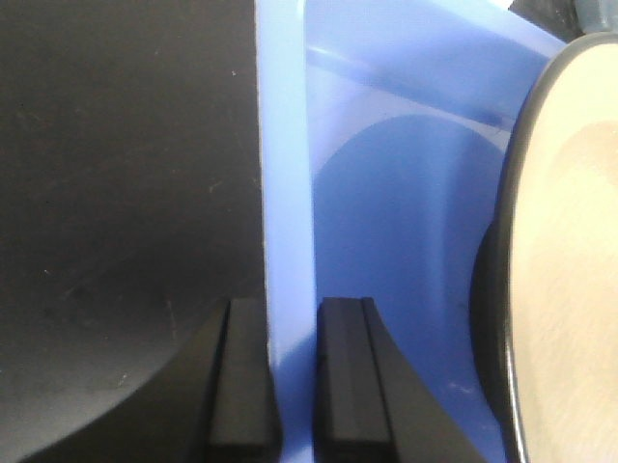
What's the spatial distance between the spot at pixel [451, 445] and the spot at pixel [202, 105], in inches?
13.7 inches
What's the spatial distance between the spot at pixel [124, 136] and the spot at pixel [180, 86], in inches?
2.5 inches
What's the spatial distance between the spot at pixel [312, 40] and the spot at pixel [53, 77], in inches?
8.9 inches
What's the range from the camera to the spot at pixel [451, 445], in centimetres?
6.5 centimetres
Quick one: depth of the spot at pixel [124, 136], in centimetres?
33.9 centimetres
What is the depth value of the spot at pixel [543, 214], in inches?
6.8 inches
